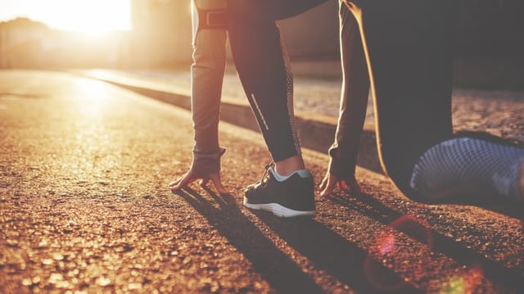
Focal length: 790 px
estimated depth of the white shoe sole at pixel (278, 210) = 181.1 centimetres
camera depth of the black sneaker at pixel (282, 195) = 180.0 centimetres
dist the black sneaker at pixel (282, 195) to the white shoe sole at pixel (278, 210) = 3.7 centimetres
